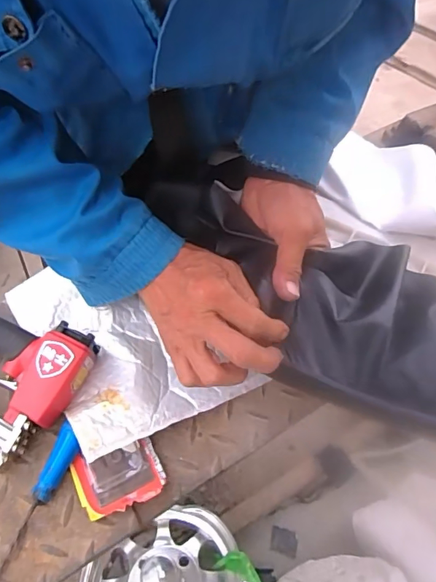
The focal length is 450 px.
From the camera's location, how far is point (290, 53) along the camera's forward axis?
0.291 meters

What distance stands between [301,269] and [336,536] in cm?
70.4

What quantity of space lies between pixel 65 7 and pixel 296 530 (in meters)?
0.977

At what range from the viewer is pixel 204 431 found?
0.447m

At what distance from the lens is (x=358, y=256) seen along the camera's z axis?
45.7 centimetres

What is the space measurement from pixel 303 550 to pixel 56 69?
0.948 metres

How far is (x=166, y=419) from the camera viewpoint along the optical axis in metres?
0.421

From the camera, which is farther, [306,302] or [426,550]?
[426,550]

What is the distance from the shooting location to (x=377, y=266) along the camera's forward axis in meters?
0.459

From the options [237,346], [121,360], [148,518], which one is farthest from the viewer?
[121,360]

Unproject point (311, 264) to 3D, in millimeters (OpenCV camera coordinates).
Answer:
(82, -25, 424)

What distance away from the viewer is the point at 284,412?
0.473 m

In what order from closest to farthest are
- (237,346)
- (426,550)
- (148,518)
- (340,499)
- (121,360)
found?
(237,346), (148,518), (121,360), (426,550), (340,499)

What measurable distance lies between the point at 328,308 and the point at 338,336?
0.025m

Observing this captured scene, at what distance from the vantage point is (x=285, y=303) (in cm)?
41.8

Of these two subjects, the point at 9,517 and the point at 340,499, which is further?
the point at 340,499

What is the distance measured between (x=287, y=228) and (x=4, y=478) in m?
0.344

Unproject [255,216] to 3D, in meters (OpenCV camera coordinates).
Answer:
(0.034, -0.073, 0.444)

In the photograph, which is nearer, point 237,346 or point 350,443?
point 237,346

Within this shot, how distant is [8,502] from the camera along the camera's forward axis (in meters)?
0.388

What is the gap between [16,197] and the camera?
0.353 meters

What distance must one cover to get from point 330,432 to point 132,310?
699 millimetres

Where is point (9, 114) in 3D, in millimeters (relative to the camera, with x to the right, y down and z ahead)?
(-166, -141, 337)
